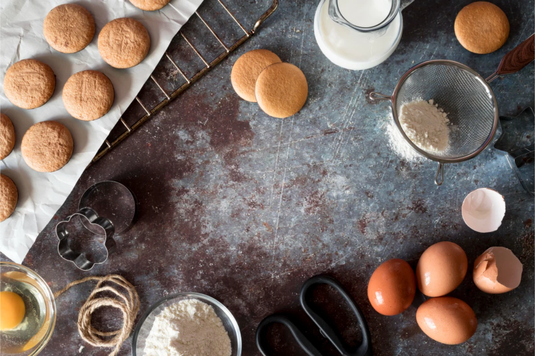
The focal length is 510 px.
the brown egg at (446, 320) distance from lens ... 467 millimeters
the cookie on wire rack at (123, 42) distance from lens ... 493 millimeters
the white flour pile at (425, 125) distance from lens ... 487 millimeters
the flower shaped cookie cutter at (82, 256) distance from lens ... 515 millimeters
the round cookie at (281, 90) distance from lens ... 491 millimeters
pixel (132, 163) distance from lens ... 518 millimeters
